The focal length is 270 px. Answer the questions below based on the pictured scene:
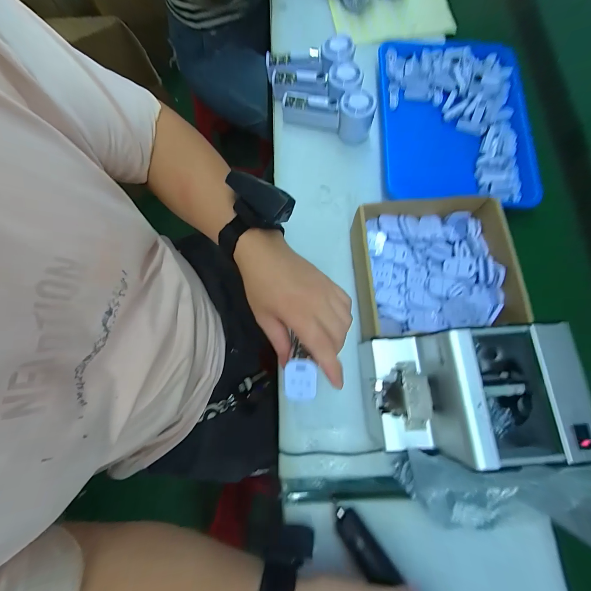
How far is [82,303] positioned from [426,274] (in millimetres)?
408

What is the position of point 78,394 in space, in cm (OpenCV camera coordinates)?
(-18.7, 8.6, 23.2)

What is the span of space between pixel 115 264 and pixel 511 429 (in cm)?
43.9

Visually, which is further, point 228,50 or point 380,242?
point 228,50

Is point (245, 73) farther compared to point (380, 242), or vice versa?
point (245, 73)

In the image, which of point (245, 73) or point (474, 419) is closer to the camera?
point (474, 419)

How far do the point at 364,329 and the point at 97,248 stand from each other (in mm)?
312

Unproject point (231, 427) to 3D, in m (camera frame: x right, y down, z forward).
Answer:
(-0.108, 0.222, 0.453)

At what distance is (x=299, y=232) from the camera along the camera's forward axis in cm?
44.4

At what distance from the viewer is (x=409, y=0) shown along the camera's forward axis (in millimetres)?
560

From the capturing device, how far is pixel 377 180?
0.523 metres

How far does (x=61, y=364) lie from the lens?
21.4 centimetres

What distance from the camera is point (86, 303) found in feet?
0.727

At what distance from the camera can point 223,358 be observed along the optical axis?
420mm

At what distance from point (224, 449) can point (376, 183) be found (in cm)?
55.1

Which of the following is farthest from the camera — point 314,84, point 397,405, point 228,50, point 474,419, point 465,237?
point 228,50

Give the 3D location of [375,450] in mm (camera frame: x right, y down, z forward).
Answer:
(106, 206, 358)

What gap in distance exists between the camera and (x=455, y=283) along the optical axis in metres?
0.385

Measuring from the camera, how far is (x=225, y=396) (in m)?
0.457

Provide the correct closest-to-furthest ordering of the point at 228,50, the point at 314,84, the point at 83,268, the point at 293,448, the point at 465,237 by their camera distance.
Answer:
the point at 83,268, the point at 293,448, the point at 465,237, the point at 314,84, the point at 228,50

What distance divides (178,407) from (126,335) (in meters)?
0.135

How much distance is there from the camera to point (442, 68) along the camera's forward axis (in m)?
0.489

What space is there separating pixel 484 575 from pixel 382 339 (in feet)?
1.375
